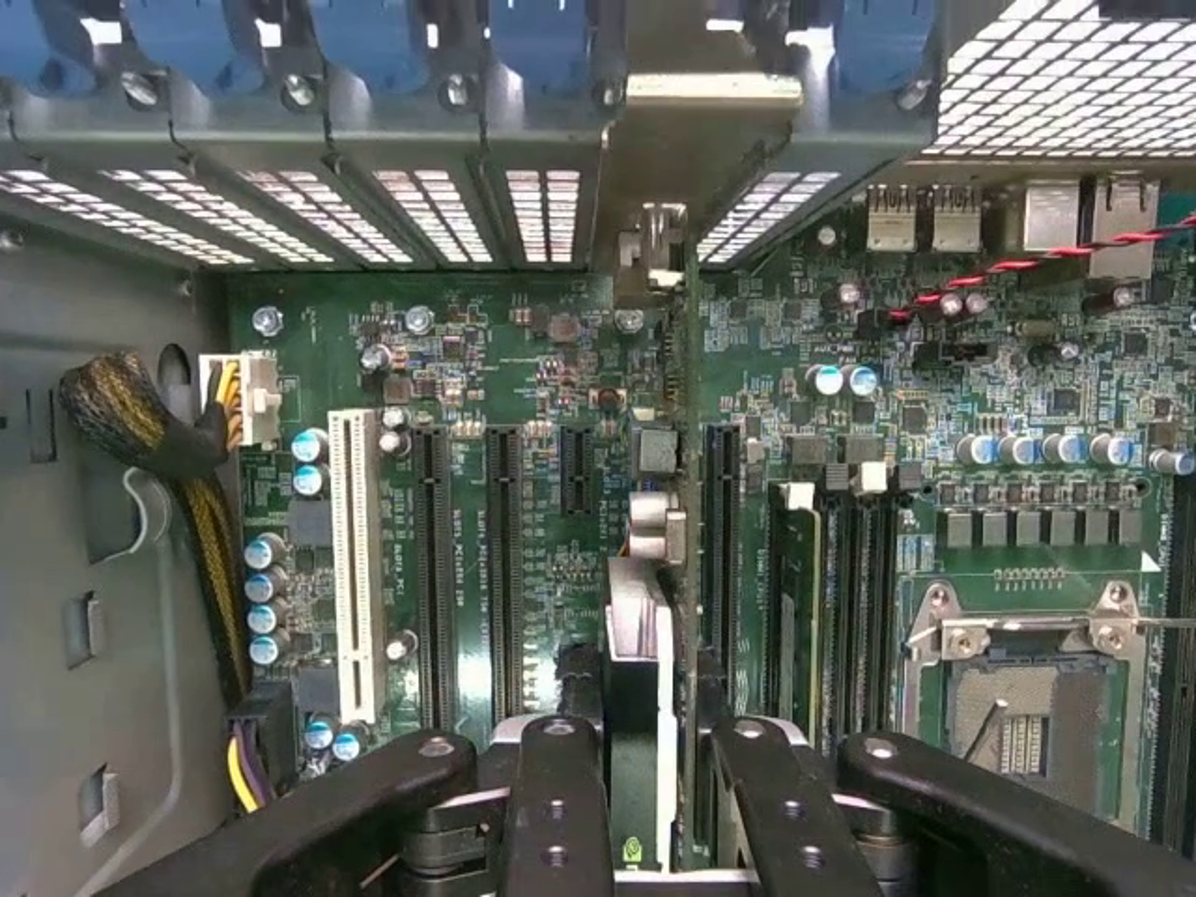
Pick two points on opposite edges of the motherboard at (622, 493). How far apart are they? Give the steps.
Real size ≈ 27.6 cm
Edge pixels: (240, 468), (1174, 531)
Size in the image = √((1174 − 240)² + (531 − 468)²) = 936 px
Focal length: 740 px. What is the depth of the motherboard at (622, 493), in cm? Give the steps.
Depth = focal length × real size / size in the image = 740 × 27.6 / 936 = 21.8 cm
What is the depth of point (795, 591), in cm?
19.6
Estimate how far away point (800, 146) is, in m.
0.10
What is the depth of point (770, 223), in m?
0.15
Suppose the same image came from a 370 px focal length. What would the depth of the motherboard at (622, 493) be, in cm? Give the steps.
Depth = focal length × real size / size in the image = 370 × 27.6 / 936 = 10.9 cm
